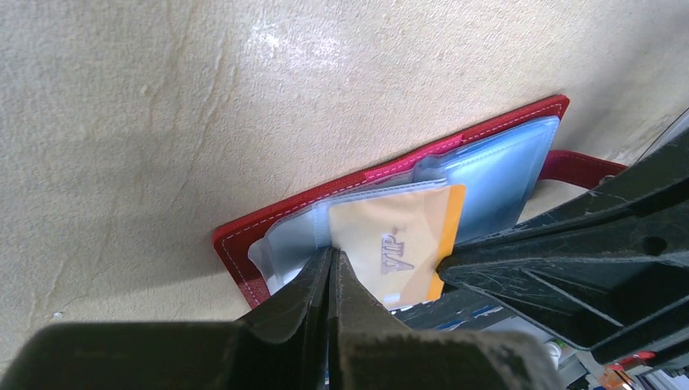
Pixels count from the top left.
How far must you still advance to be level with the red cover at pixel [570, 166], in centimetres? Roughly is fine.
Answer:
5 centimetres
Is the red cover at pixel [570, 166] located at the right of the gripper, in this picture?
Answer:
Yep
